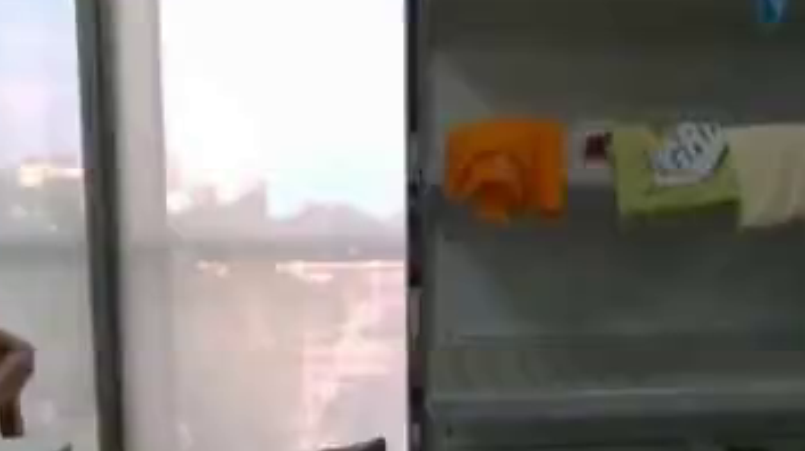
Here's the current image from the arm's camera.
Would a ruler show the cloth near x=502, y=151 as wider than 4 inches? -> Yes
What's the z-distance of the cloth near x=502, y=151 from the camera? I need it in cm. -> 112.9 centimetres
